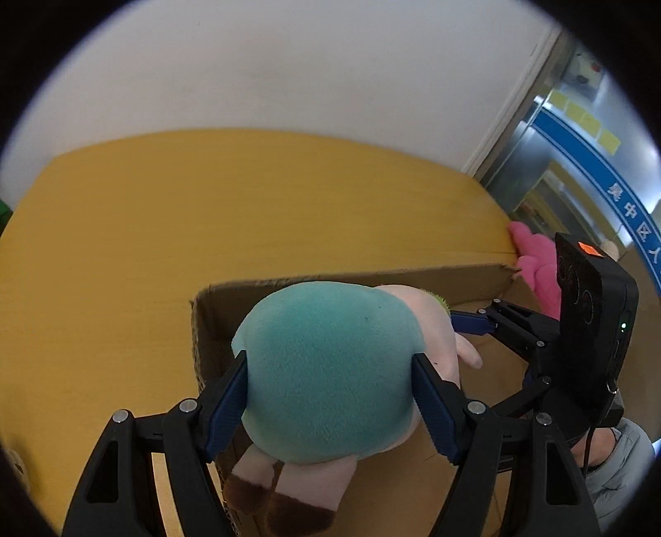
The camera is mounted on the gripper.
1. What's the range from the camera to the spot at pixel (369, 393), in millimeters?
100 mm
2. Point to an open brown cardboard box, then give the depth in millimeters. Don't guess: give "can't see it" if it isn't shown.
(372, 277), 208 mm
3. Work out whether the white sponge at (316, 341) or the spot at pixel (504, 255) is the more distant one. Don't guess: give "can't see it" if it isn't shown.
can't see it
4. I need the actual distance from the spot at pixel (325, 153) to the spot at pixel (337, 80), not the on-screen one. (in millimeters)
222 mm
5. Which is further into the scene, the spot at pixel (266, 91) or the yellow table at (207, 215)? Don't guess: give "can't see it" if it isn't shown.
the spot at pixel (266, 91)
